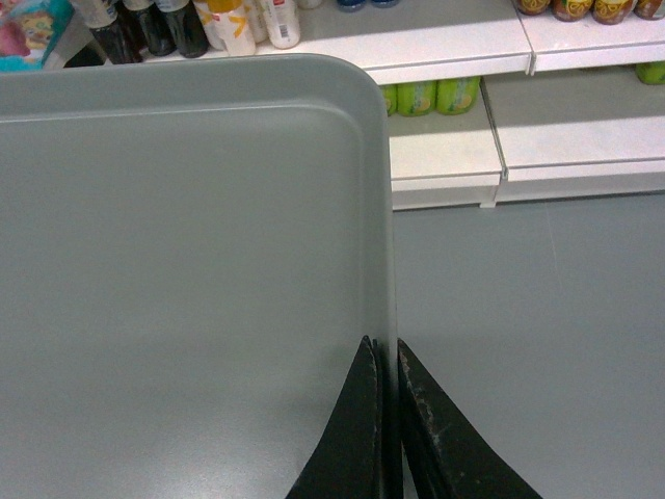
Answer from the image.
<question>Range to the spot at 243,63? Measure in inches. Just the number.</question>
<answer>6</answer>
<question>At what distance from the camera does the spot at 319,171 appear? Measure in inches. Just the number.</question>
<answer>6</answer>
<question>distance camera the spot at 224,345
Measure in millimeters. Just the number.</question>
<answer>110</answer>
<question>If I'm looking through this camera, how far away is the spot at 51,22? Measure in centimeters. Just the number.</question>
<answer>85</answer>
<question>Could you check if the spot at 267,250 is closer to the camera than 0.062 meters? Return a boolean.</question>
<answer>False</answer>
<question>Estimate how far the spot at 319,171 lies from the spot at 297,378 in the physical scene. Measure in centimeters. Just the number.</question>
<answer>7</answer>
